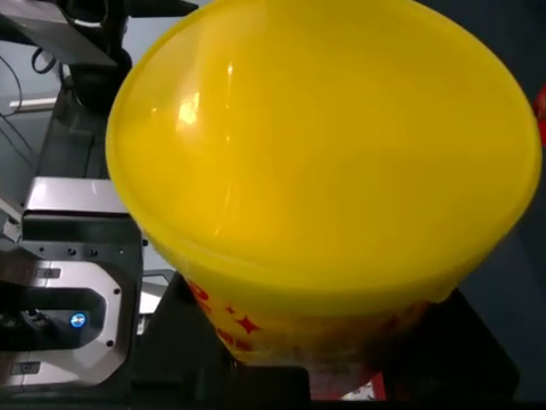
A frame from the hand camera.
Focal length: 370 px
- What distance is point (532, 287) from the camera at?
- About 0.28 meters.
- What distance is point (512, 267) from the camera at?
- About 0.29 meters.
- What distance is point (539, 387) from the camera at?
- About 0.24 meters.
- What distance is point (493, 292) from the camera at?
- About 0.28 meters.
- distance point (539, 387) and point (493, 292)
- Roughly 0.07 meters.
